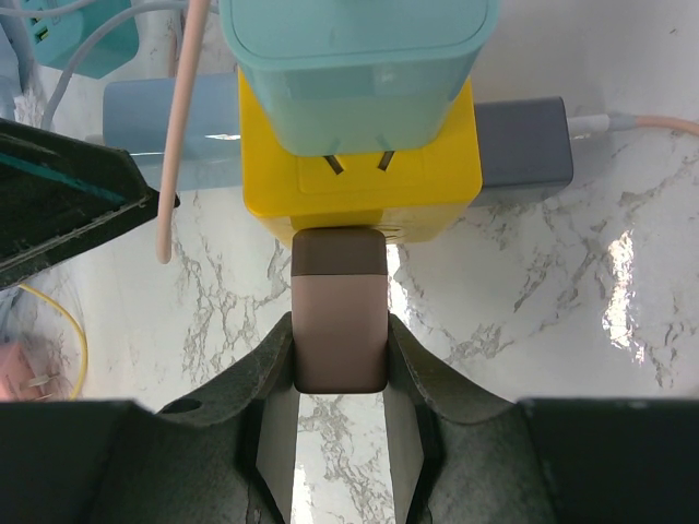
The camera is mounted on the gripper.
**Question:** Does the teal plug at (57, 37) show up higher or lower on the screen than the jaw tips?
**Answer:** Higher

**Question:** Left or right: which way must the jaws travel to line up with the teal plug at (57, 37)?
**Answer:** Left

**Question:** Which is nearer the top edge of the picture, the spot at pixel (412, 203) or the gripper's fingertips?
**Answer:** The spot at pixel (412, 203)

